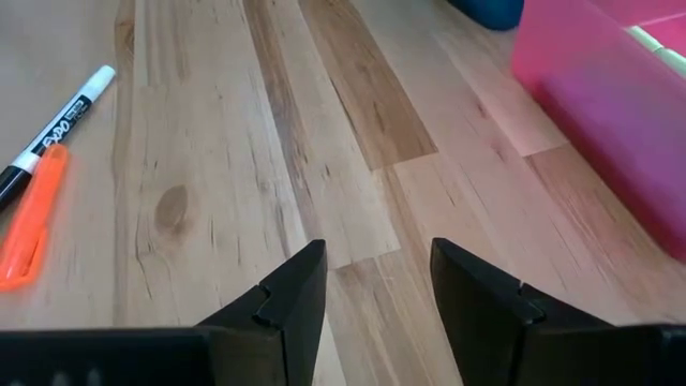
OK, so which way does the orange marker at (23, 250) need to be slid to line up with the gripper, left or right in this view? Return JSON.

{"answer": "right"}

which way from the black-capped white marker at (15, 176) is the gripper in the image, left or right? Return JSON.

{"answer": "right"}

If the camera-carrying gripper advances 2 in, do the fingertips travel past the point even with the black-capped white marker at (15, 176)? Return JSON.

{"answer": false}

